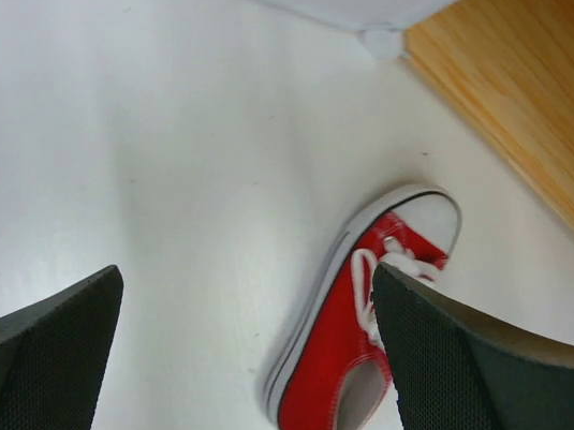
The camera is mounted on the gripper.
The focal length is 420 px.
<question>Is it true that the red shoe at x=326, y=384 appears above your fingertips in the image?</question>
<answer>no</answer>
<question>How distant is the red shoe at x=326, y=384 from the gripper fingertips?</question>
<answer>220 mm</answer>
